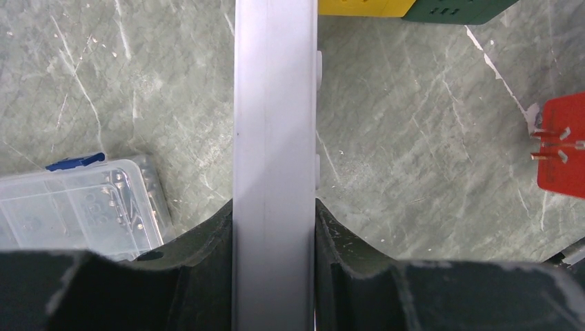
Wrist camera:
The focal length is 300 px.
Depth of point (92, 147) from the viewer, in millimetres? The distance from the camera to point (92, 147) is 239 mm.
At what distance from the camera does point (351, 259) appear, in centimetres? Point (351, 259) has a depth from the camera of 7.4 cm.
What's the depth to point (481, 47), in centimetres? Point (481, 47) sits 21.4 cm from the camera.
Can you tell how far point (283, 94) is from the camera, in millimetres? Relative to the camera, point (283, 94) sits at a depth of 105 mm.
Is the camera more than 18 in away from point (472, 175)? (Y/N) N.
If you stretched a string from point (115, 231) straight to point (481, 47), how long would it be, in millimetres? The direct distance between point (115, 231) and point (481, 47) works out to 298 mm.
